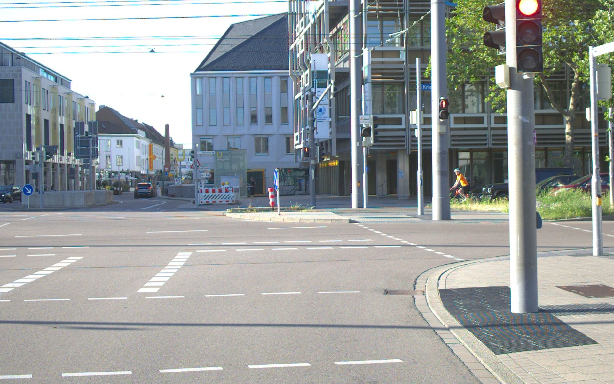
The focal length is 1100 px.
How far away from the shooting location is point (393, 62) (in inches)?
2608

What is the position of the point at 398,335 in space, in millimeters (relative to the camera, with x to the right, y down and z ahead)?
(876, 1368, 10271)

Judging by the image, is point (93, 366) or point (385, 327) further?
point (385, 327)

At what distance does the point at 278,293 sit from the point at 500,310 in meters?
3.04

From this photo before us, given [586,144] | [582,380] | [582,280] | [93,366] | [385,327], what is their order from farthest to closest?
1. [586,144]
2. [582,280]
3. [385,327]
4. [93,366]
5. [582,380]

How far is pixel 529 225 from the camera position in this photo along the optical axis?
27451 mm

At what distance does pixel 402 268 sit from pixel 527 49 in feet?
152

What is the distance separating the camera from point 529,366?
27.8 ft

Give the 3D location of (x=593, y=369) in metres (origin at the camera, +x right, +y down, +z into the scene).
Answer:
(2.18, 1.37, 8.30)

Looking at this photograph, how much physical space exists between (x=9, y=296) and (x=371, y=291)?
4.42 m

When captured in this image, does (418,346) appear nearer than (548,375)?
No

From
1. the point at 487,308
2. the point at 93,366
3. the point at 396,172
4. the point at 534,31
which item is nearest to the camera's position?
the point at 93,366

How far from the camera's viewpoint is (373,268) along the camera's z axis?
16982mm

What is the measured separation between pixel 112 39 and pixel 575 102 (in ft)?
153

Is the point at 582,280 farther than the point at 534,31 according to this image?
No

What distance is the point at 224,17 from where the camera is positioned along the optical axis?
122 ft

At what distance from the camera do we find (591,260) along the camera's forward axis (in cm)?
1799

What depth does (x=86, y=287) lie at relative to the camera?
46.7 ft

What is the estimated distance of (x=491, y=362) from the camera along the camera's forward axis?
8713 mm

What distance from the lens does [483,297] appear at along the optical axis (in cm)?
1303

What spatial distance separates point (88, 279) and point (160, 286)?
1.54 metres

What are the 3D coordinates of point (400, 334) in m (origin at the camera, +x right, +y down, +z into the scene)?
(0.90, 1.36, 10.25)

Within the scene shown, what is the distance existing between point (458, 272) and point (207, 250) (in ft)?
19.2
